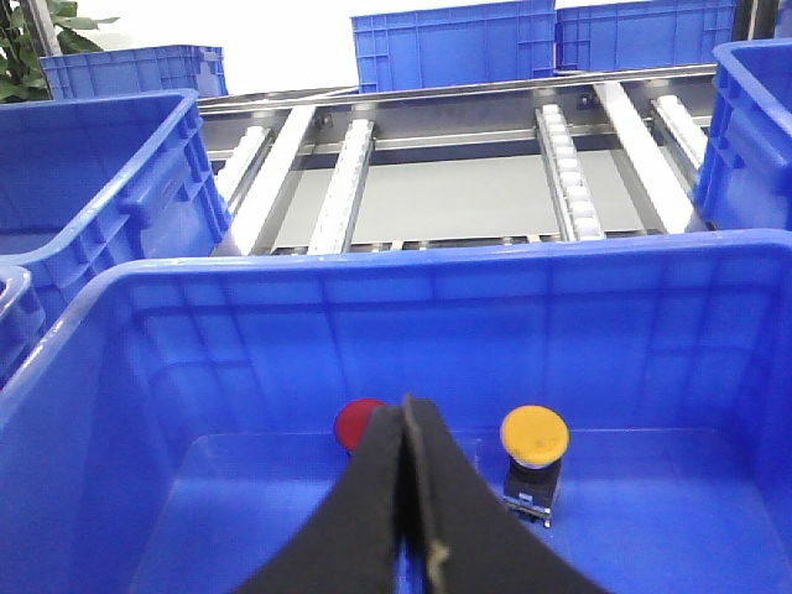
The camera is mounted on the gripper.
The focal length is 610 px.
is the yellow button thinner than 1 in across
no

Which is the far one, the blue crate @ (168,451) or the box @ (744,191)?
the box

